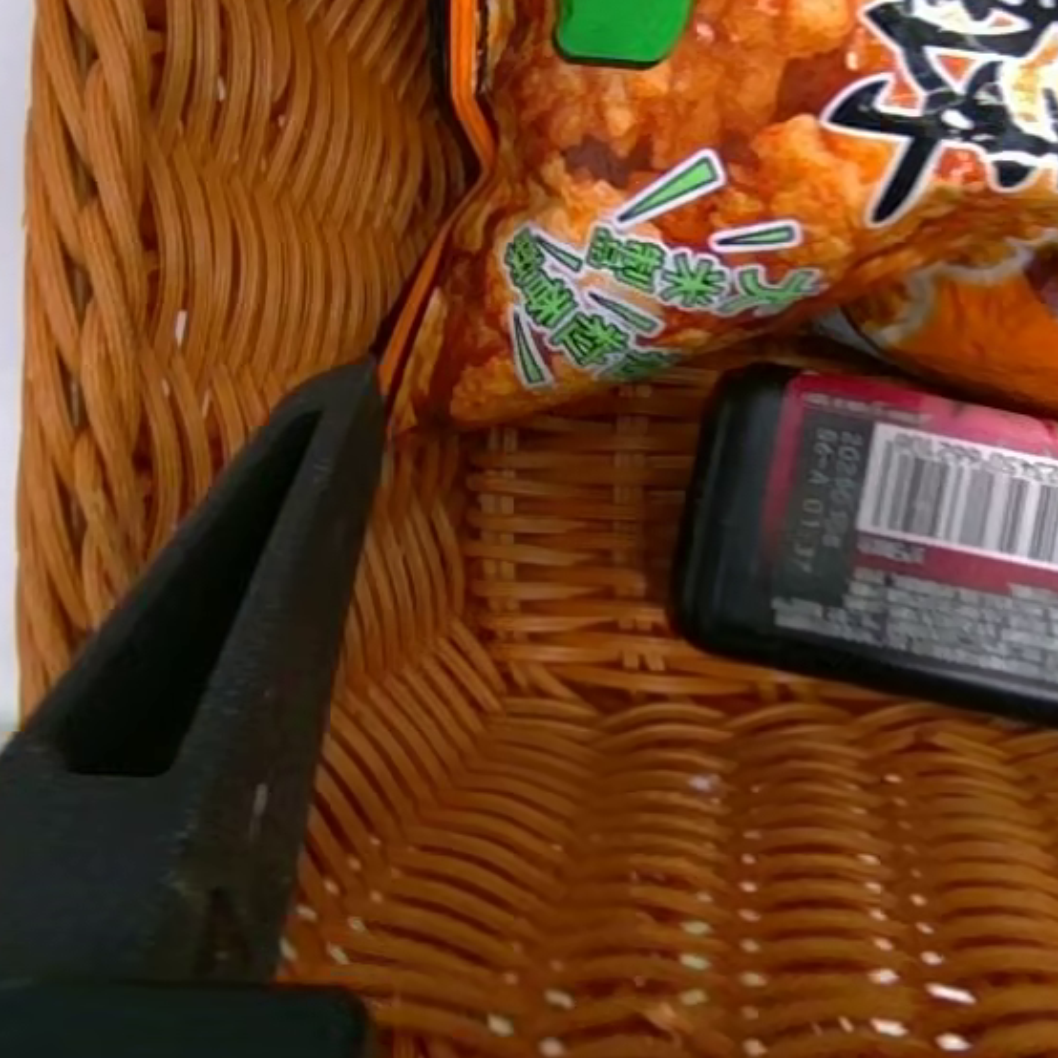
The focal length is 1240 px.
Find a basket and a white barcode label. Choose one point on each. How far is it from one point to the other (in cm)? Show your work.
Basket: at (699, 883), depth ~ 16.8 cm
White barcode label: at (963, 495), depth ~ 19.5 cm
Gap across the image ~ 6.7 cm
Depth gap = 19.5 - 16.8 = 2.7 cm
Total distance = sqrt(gap across the image**2 + depth gap**2) = sqrt(6.7**2 + 2.7**2) = 7.2 cm
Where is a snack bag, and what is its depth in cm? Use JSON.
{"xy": [776, 180], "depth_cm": 14.9}
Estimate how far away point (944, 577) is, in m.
0.195
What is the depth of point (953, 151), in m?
0.149
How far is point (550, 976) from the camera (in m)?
0.151
